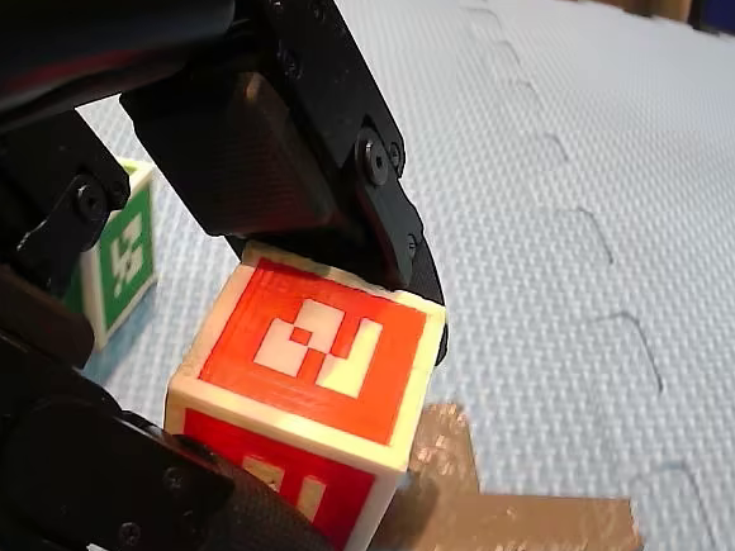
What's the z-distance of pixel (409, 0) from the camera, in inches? 17.8 inches
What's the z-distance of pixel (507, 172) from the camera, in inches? 11.5 inches
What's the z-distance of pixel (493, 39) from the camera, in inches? 16.1 inches
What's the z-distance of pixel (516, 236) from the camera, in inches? 10.1 inches
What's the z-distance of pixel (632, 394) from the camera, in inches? 7.9 inches
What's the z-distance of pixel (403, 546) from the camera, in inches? 6.3 inches
